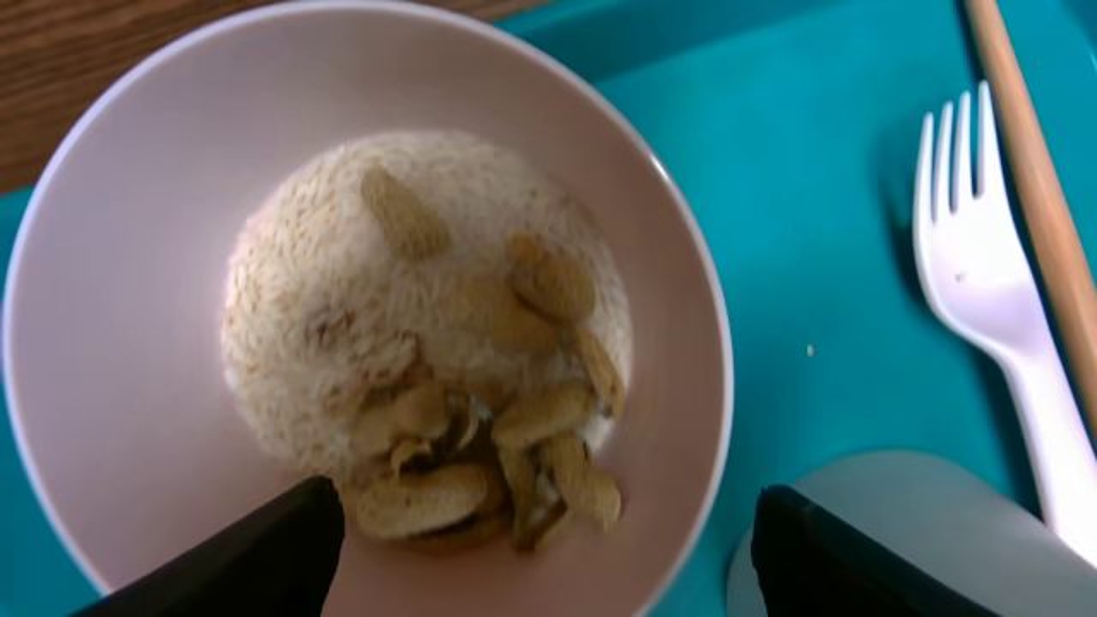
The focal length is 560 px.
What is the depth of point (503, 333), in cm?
11.6
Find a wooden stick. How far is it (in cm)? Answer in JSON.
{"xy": [1037, 191], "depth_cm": 11.8}
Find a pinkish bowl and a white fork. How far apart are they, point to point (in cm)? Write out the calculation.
Pinkish bowl: pixel (120, 309), depth ≈ 10.0 cm
White fork: pixel (995, 292), depth ≈ 12.3 cm
Difference in the image plane ≈ 17.7 cm
Depth difference = 12.3 − 10.0 = 2.3 cm
Straight-line distance = √(difference in the image plane² + depth difference²) = √(17.7² + 2.3²) = 17.8 cm
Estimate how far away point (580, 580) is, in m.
0.107
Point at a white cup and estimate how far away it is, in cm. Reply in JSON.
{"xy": [926, 540], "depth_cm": 12.2}
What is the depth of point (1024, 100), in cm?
11.7
